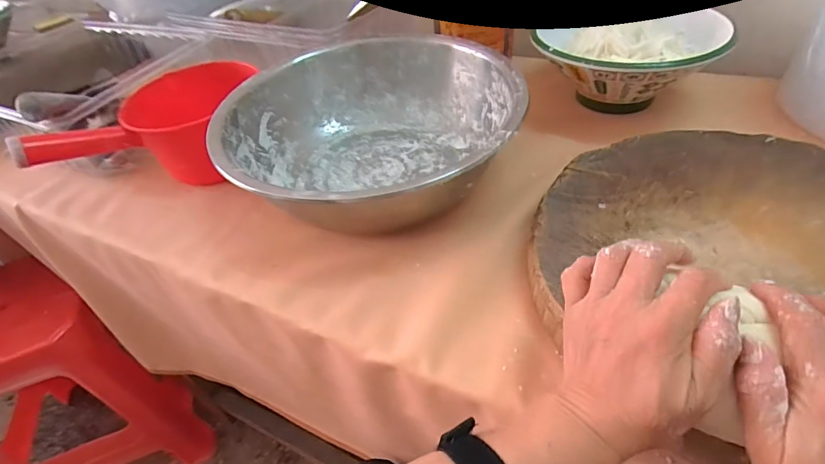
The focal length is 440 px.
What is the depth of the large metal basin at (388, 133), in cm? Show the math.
Opposite edges: (206, 133), (524, 118)
Real size ~ 38.1 cm
Size in the image = sqrt((524 - 206)**2 + (133 - 118)**2) = 318 px
Depth = focal length * real size / size in the image = 440 * 38.1 / 318 = 52.7 cm
